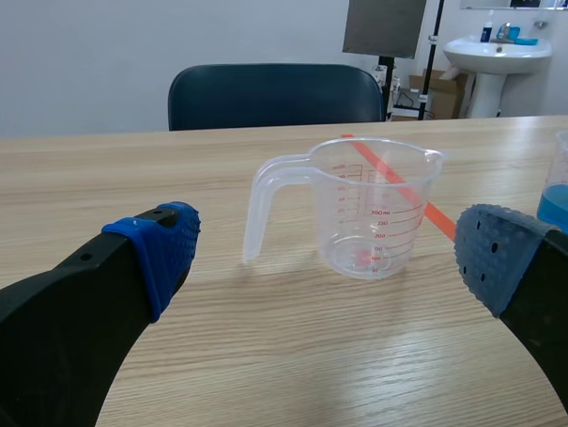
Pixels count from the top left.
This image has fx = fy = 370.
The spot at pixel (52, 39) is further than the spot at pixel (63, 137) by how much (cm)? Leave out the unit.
90.2
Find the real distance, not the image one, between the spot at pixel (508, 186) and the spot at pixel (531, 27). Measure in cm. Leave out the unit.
242.7
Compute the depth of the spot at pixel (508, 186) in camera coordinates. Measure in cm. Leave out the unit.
43.8
